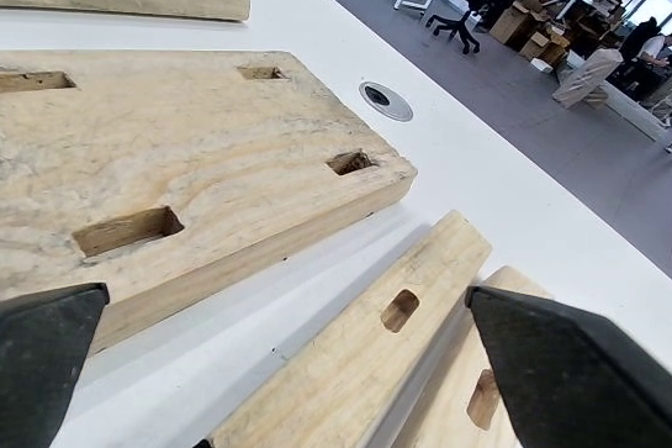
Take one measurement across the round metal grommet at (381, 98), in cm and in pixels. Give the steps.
Actual span ≈ 5.7 cm
Endpoints: (360, 84), (410, 118)
Span in the image = √((410 - 360)² + (118 - 84)²) = 60 px
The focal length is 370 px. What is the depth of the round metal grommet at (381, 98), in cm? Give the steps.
Distance from the camera = focal length × actual span / span in the image = 370 × 5.7 / 60 = 35.1 cm
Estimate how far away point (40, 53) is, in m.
0.169
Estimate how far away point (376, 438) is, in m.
0.145
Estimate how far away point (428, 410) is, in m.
0.141
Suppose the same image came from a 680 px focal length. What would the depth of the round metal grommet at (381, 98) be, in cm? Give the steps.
Distance from the camera = focal length × actual span / span in the image = 680 × 5.7 / 60 = 64.6 cm
